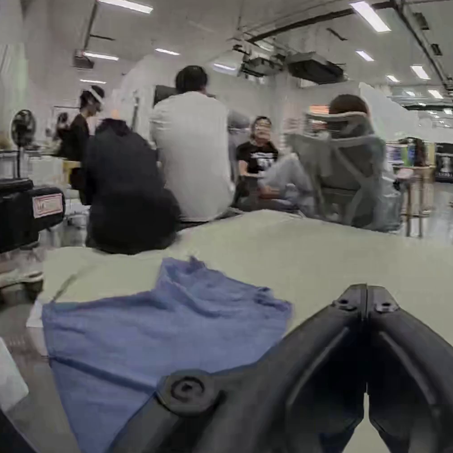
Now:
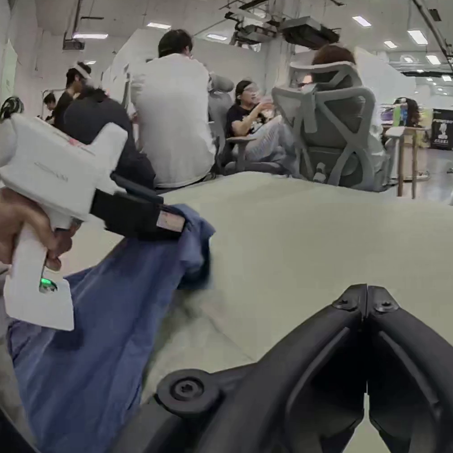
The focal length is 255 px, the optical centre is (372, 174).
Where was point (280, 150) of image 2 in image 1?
[292, 187]
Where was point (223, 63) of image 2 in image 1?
[231, 93]
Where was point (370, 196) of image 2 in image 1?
[382, 235]
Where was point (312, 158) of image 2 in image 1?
[326, 199]
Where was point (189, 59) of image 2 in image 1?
[208, 97]
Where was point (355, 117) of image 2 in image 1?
[368, 163]
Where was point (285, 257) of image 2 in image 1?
[319, 295]
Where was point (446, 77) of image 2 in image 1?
[448, 110]
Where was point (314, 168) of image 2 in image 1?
[329, 208]
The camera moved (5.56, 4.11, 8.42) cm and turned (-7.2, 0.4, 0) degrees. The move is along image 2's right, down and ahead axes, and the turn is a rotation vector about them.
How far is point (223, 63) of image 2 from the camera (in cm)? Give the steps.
Match in image 1: (231, 93)
Lens distortion: too large to triangulate
Depth by eye: about 583.6 cm
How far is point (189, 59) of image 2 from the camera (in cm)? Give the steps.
Match in image 1: (208, 97)
Lens distortion: too large to triangulate
Depth by eye: about 102.6 cm
